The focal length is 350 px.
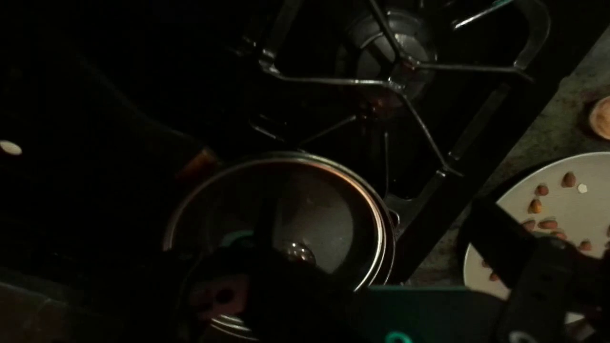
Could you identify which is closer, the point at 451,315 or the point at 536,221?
the point at 451,315

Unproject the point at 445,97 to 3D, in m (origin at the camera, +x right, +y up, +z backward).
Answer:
(0.137, 0.075, -0.347)

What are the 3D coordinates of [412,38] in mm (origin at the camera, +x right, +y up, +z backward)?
(92, 117, -306)

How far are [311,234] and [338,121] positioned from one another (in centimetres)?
11.0

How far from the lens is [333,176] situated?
283 millimetres

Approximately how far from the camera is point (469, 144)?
354 mm

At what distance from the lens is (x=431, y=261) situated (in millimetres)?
447

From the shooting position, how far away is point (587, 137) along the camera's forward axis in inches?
15.54

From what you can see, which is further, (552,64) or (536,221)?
(536,221)

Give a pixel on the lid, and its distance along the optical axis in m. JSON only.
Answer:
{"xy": [316, 204], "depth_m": 0.319}

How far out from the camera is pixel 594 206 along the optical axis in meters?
0.43

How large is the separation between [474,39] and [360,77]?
113 millimetres

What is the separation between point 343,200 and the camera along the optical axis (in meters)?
0.31

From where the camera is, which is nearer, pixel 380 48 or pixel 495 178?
pixel 380 48

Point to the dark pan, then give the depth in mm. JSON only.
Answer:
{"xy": [388, 252], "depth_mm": 313}

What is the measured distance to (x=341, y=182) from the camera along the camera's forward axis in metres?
0.29

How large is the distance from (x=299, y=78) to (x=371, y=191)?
10.8 cm

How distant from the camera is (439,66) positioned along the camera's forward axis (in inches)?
11.37

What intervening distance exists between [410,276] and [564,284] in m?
0.36
